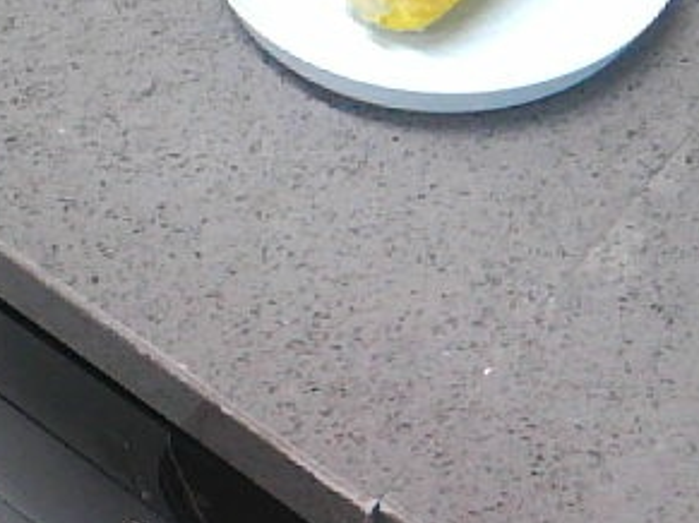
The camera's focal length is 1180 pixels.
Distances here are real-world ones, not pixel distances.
Pixel (452, 411) to pixel (267, 310), how far? Roughly is fine.
7 centimetres.
What distance separates pixel (183, 212) from the camera? Roughly is fine.
40 centimetres.
From the camera, how far is pixel (652, 212)? Roughly is fine.
41 centimetres.
What is the depth value of pixel (202, 207)? Roughly is fine.
40 centimetres.
